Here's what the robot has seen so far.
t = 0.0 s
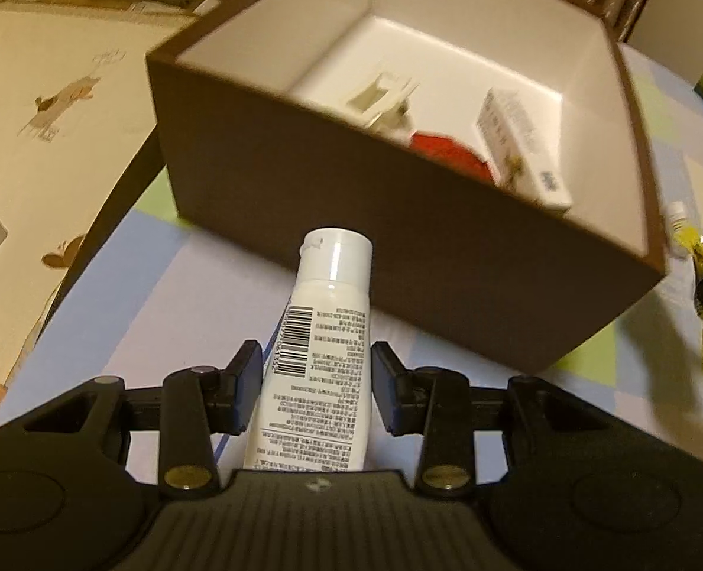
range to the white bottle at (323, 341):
5.5 inches
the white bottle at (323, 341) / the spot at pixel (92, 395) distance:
3.0 inches
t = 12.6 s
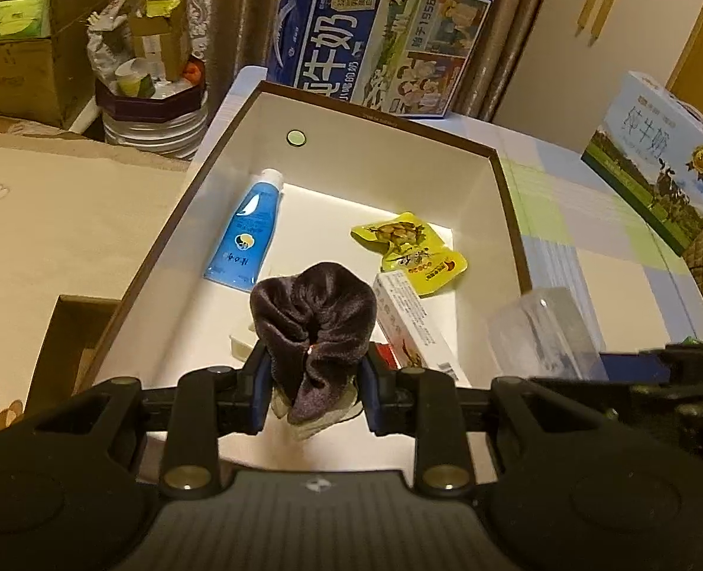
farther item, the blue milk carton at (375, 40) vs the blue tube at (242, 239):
the blue milk carton
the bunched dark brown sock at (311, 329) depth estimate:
5.2 inches
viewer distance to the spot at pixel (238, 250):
15.2 inches
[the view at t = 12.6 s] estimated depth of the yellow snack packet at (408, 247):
17.0 inches
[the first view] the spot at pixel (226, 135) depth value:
7.1 inches
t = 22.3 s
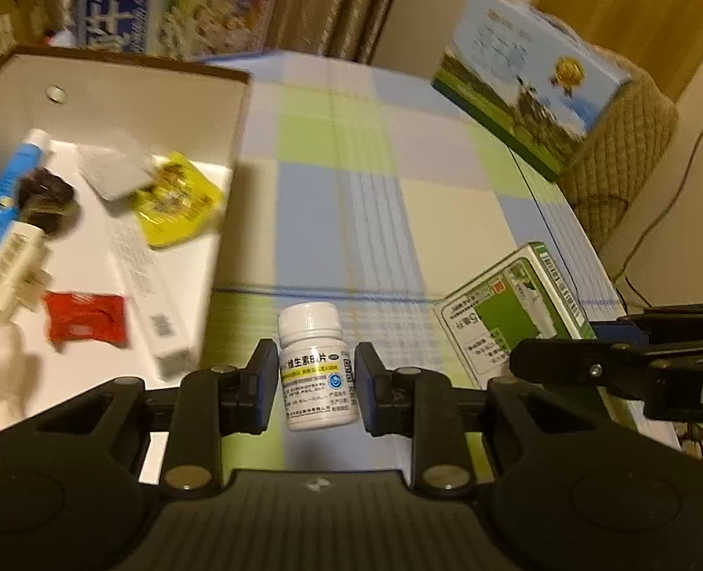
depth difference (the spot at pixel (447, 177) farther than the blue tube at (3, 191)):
9.4 inches
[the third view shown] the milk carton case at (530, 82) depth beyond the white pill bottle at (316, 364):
16.7 inches
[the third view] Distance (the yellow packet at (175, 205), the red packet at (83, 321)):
5.4 inches
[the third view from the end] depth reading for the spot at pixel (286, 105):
6.1 inches
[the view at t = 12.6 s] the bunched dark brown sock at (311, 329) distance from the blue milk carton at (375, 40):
19.2 inches
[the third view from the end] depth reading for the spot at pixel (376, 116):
11.6 inches
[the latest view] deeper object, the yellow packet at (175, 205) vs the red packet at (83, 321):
the yellow packet
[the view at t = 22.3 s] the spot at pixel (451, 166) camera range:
22.1 inches
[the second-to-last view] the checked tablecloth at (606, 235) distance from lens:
23.1 inches
